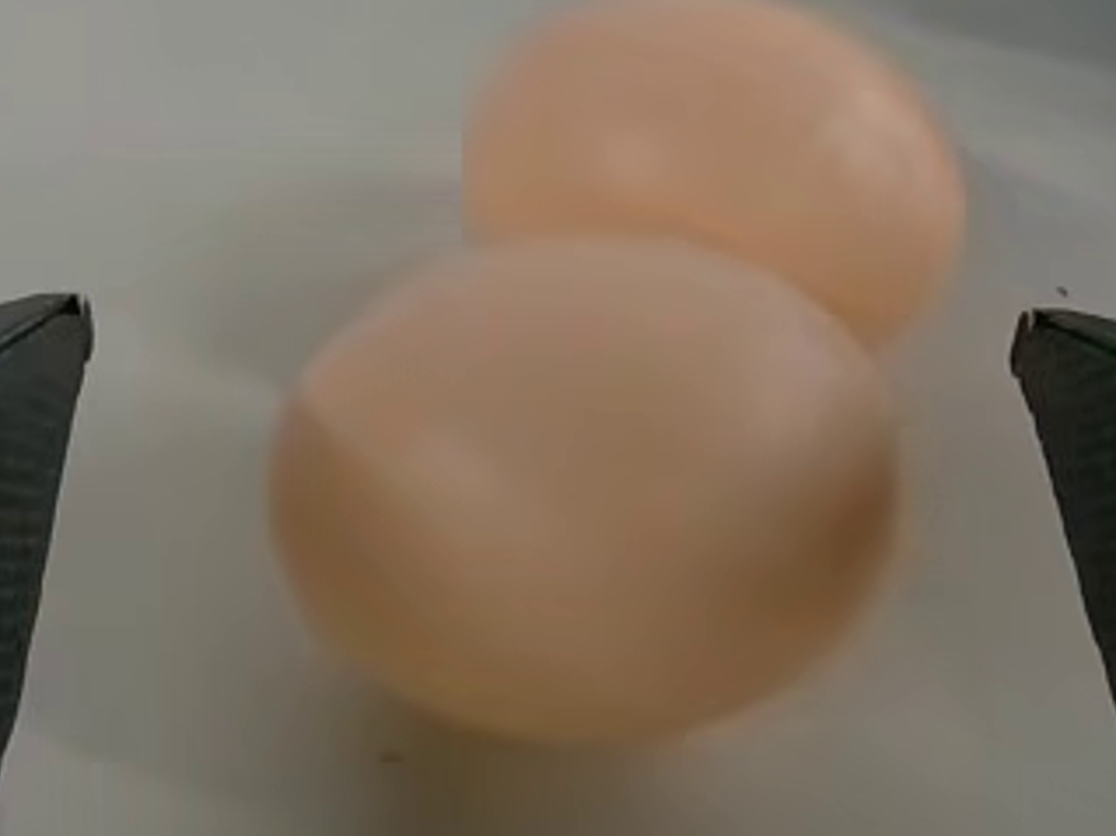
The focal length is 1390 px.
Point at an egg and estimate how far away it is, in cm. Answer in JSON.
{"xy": [582, 477], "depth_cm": 9.7}
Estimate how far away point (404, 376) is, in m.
0.104
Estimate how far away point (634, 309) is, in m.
0.105
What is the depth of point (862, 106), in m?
0.131
